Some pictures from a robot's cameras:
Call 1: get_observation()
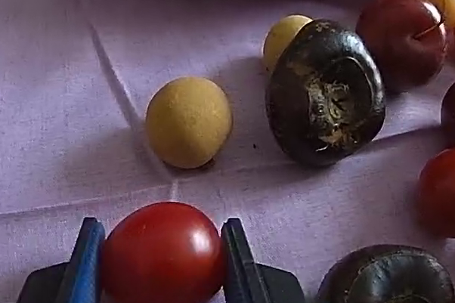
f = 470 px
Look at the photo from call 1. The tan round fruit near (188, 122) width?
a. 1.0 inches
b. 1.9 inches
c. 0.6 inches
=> a
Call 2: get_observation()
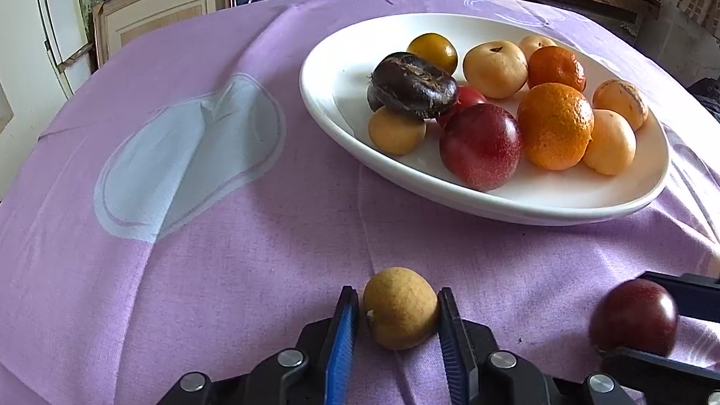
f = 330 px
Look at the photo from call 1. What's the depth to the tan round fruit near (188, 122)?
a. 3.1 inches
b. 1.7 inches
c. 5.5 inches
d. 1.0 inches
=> c
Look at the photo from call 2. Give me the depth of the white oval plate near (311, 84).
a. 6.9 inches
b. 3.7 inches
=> a
